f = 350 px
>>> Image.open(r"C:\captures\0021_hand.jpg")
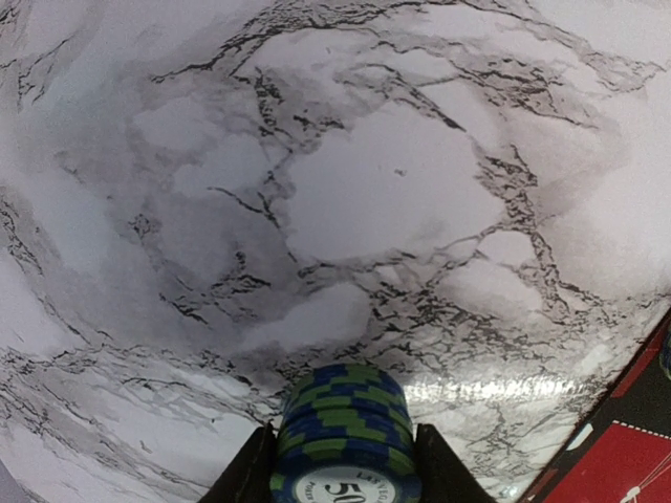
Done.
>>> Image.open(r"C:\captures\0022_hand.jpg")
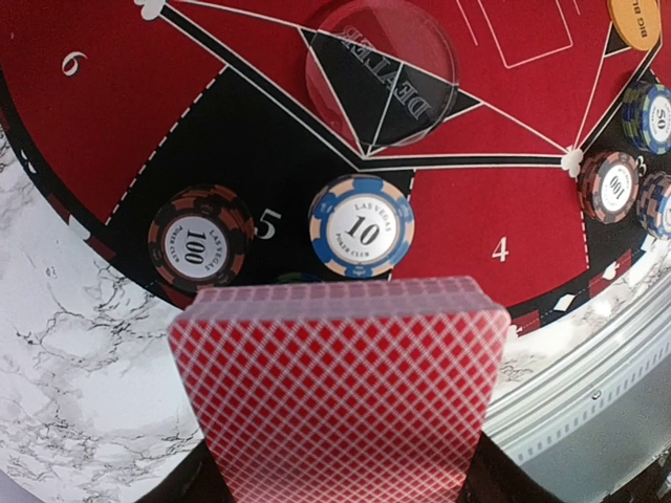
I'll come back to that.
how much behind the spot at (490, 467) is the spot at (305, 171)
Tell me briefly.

By about 75 mm.

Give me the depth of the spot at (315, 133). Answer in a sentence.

It's roughly 134 mm from the lens.

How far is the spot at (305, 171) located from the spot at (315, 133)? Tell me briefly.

About 16 mm, straight-line.

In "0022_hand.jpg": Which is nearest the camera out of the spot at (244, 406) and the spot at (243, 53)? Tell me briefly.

Closer: the spot at (244, 406)

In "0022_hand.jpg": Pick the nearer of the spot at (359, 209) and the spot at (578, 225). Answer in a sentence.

The spot at (359, 209) is closer to the camera.

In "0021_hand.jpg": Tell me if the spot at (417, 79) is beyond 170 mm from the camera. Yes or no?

no

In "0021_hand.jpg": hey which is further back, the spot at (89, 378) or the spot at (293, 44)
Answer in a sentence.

I think the spot at (89, 378).

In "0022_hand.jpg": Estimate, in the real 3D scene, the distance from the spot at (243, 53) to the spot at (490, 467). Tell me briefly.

About 154 mm, straight-line.

